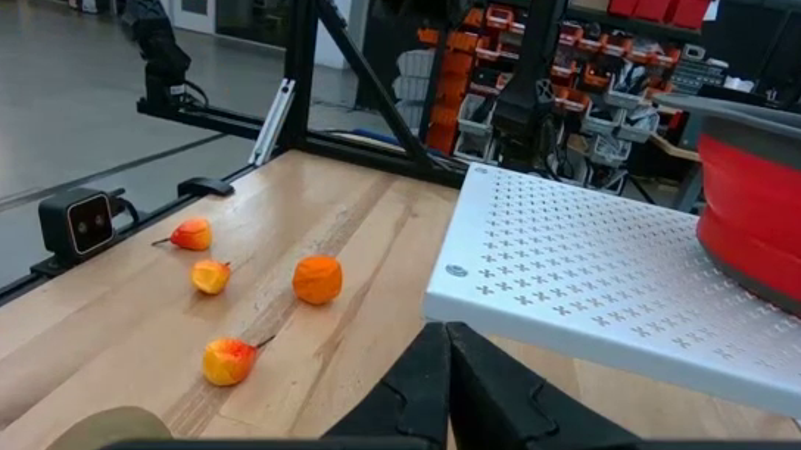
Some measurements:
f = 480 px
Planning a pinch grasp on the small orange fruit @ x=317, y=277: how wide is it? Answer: 4.0 cm
